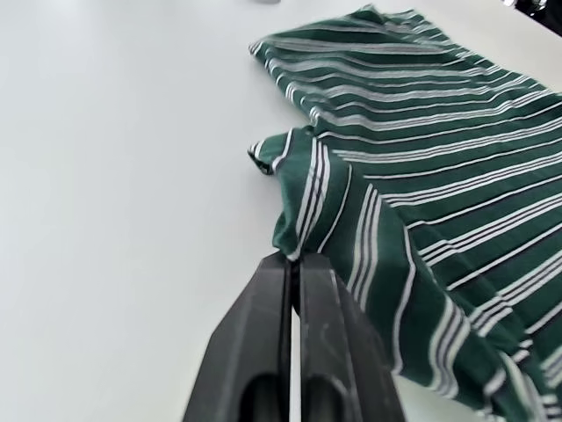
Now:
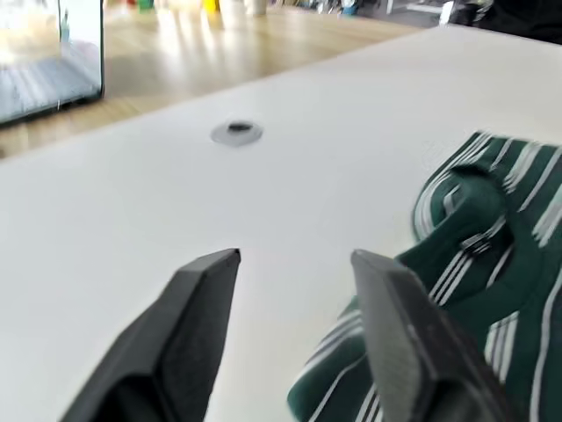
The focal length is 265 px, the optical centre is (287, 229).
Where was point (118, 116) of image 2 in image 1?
out of view
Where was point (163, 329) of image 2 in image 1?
on the gripper
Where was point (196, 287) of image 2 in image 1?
on the gripper
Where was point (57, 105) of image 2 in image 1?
out of view
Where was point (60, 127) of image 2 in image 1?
out of view
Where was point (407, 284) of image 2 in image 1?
on the gripper
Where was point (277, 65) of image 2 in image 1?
out of view
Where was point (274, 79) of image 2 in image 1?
out of view
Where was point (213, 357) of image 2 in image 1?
on the gripper
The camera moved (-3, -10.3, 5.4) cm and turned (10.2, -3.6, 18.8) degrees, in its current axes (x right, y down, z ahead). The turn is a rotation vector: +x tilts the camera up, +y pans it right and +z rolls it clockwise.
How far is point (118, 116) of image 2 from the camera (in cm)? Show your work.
Match in image 1: out of view, so can't triangulate
Depth ≈ 35.5 cm
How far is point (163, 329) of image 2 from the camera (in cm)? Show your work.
Match in image 1: it moves with the camera, so can't triangulate
Depth ≈ 5.9 cm
